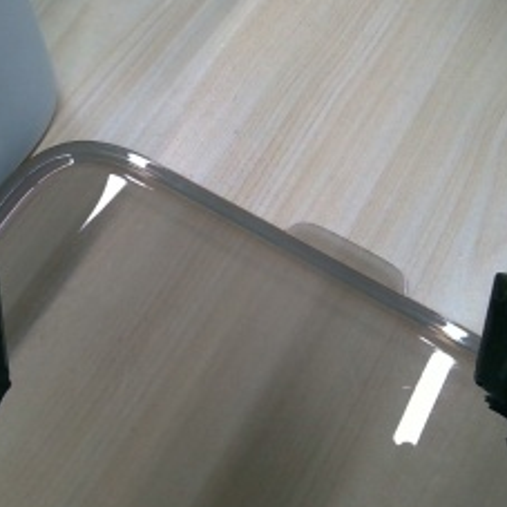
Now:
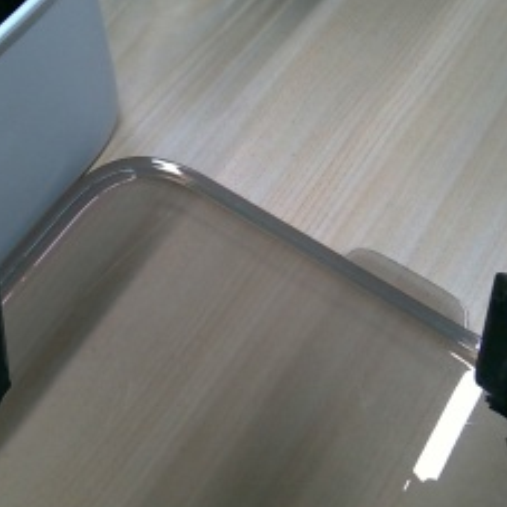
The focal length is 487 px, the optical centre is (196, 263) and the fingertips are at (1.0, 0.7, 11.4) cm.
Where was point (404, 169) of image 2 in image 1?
[345, 143]
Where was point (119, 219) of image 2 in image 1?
[63, 204]
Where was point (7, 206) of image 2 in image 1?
out of view
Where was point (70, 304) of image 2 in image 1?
[17, 291]
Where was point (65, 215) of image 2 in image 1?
[9, 202]
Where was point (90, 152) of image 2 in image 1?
[30, 138]
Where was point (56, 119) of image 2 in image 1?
out of view
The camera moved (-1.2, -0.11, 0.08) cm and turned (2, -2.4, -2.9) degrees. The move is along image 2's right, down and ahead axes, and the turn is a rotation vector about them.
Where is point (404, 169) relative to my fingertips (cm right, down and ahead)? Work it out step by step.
Match in image 1: (345, 143)
Lens distortion: small
Corrected for the turn = (345, 143) rotated by (-2, 2.4, 2.9) degrees = (372, 168)
Disparity in x = 372 - 404 = -32 px
Pixels from centre = 372 - 196 = 176 px
Depth = (focal length * move right - pixels from centre * move ahead) / disparity = (487 * (-1.2) - 176 * 0.08) / (-32) = (-584.4 - 14.08) / (-32) = -598.48 / (-32) = 18.7 cm
Right of the camera = (x - centre x) * depth / focal length = (404 - 196) * 18.7 / 487 = 8.0 cm
Down from the camera = (y - centre y) * depth / focal length = (169 - 263) * 18.7 / 487 = -3.6 cm
From the fingertips = (right, down, depth) - fingertips = (8.0, -3.6, 18.7) - (1.0, 0.7, 11.4) = (7.0, -4.3, 7.3) cm
Would closing now pinch that exact spot? no
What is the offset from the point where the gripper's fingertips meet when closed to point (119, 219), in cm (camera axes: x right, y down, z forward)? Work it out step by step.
Match in image 1: (63, 204)
Lens distortion: small
Corrected for the turn = (63, 204) rotated by (-2, 2.4, 2.9) degrees = (88, 216)
Disparity in x = 88 - 119 = -31 px
Pixels from centre = 88 - 196 = -108 px
Depth = (focal length * move right - pixels from centre * move ahead) / disparity = (487 * (-1.2) - (-108) * 0.08) / (-31) = (-584.4 - (-8.64)) / (-31) = -575.76 / (-31) = 18.6 cm
Right of the camera = (x - centre x) * depth / focal length = (119 - 196) * 18.6 / 487 = -2.9 cm
Down from the camera = (y - centre y) * depth / focal length = (219 - 263) * 18.6 / 487 = -1.7 cm
From the fingertips = (right, down, depth) - fingertips = (-2.9, -1.7, 18.6) - (1.0, 0.7, 11.4) = (-3.9, -2.4, 7.2) cm
Would closing now pinch that exact spot? no
